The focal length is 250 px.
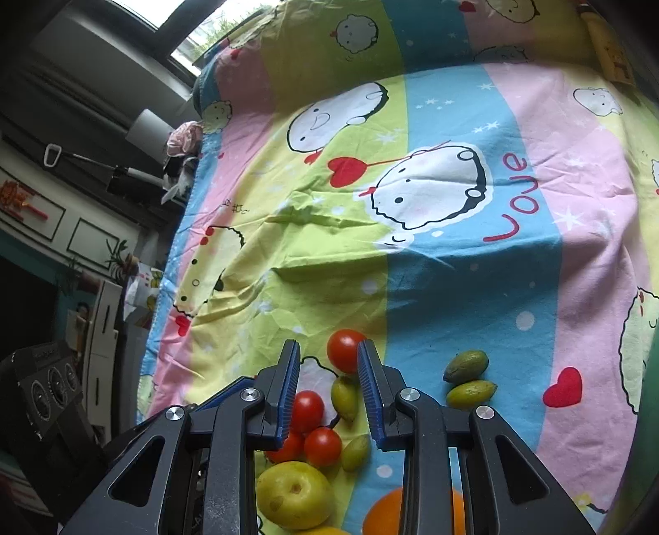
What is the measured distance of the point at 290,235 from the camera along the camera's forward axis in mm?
241

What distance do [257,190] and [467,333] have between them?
0.31 meters

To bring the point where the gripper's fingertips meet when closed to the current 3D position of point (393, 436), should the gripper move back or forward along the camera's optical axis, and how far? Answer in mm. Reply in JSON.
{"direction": "back", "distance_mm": 67}

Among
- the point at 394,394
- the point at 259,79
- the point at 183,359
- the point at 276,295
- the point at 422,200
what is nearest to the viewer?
the point at 394,394

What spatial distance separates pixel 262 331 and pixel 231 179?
0.30 metres

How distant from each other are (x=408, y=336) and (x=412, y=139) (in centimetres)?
19.3

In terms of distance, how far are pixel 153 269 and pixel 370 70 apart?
3.318 ft

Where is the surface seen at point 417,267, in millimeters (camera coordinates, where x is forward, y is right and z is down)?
(151, 56, -9)

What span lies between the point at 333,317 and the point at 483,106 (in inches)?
10.31

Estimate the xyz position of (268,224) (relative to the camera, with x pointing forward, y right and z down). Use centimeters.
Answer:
(25.1, -6.0, -5.9)

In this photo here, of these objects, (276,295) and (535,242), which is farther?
(276,295)

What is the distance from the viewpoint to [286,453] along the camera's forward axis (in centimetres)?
15.1

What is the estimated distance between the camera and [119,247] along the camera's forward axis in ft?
5.43

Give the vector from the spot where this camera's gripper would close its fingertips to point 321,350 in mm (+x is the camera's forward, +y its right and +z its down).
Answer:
(61, -5, 16)

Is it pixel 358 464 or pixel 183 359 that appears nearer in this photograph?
pixel 358 464

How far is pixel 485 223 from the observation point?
13.7 cm

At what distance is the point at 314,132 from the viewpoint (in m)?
0.31

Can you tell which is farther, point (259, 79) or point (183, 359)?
point (259, 79)

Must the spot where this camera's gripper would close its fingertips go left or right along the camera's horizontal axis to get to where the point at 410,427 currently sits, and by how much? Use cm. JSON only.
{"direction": "right", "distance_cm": 2.4}

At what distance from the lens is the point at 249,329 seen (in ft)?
0.70

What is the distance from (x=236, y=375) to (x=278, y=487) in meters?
0.11

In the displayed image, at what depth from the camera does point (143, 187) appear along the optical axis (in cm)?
96.1

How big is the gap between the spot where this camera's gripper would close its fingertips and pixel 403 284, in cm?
6.6

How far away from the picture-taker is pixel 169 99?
0.79 m

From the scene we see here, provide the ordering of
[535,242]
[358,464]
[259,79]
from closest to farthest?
[535,242]
[358,464]
[259,79]

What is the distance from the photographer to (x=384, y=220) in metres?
0.18

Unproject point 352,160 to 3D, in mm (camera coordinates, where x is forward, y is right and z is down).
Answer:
(241, 26, -126)
